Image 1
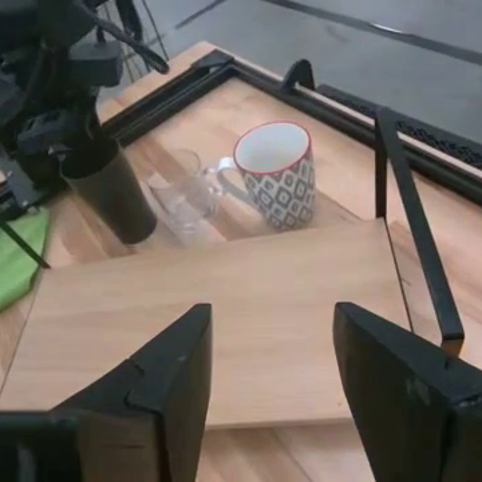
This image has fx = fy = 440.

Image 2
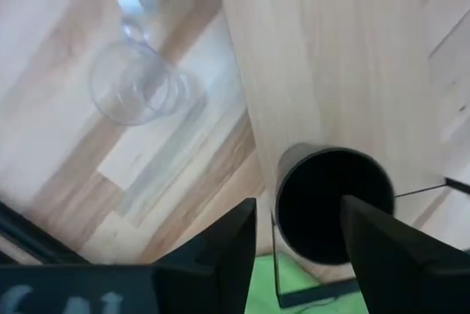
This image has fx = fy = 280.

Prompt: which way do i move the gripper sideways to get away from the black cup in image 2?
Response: Left.

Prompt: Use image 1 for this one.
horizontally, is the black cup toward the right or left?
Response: Left.

